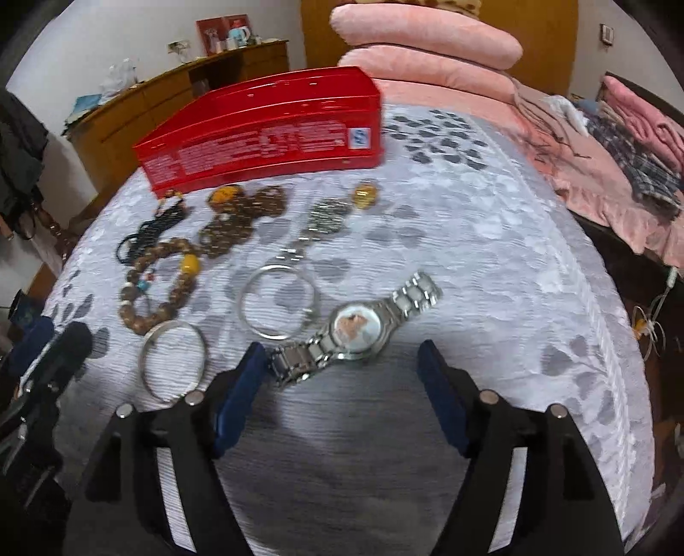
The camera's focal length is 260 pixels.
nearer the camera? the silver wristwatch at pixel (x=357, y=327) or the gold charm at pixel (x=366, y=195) The silver wristwatch is nearer.
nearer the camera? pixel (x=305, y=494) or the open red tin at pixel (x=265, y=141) Pixel (x=305, y=494) is nearer.
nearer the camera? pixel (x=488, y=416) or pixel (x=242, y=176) Pixel (x=488, y=416) is nearer.
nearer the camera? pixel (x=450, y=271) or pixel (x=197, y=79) Pixel (x=450, y=271) is nearer.
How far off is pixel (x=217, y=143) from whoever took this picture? Somewhere near 185 millimeters.
